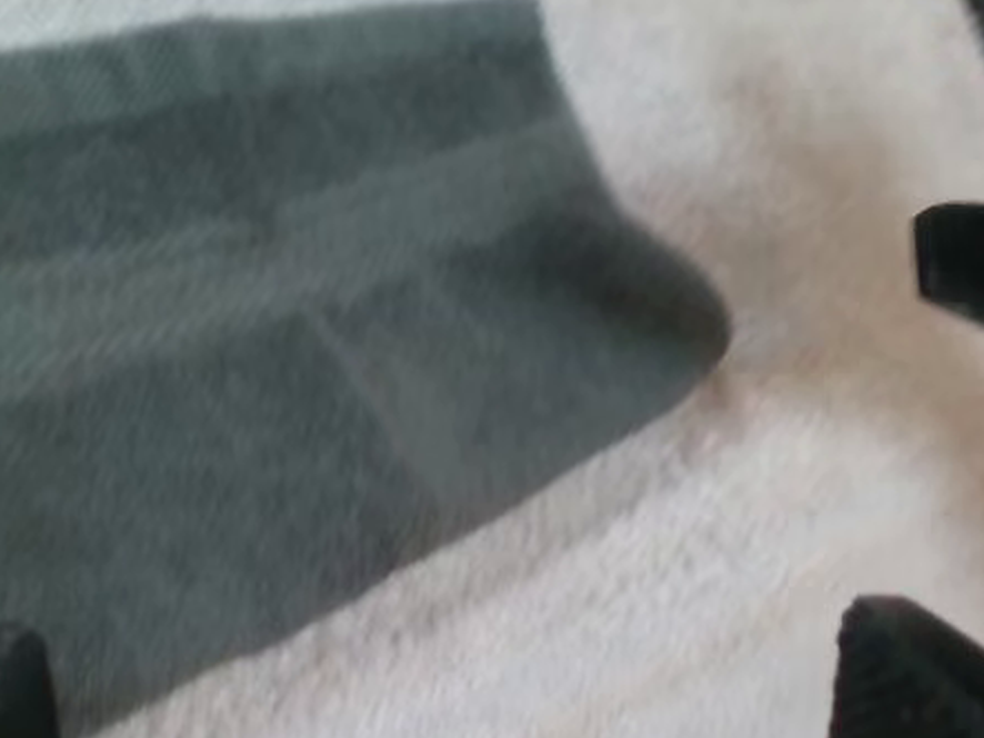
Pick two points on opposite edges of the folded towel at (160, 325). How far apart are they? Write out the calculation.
True size ≈ 14.1 cm
Edges: (121, 40), (208, 667)
Size in pixels = √((208 − 121)² + (667 − 40)²) = 633 px
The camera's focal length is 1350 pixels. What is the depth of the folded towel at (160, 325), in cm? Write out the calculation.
Distance from the camera = focal length × true size ÷ size in pixels = 1350 × 14.1 ÷ 633 = 30.1 cm
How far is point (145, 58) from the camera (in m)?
0.31
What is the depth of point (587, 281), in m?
0.39
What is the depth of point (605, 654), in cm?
36.0
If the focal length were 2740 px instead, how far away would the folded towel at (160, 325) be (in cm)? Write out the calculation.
Distance from the camera = focal length × true size ÷ size in pixels = 2740 × 14.1 ÷ 633 = 61.0 cm
